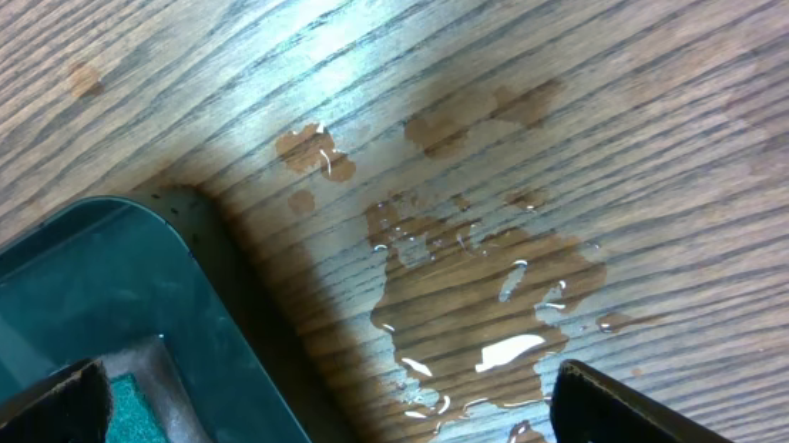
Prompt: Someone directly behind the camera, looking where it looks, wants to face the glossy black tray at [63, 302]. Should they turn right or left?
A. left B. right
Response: A

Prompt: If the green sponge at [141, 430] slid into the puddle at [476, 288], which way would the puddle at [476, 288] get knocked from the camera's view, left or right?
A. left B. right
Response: B

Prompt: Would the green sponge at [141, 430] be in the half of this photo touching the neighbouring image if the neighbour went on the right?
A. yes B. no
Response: B

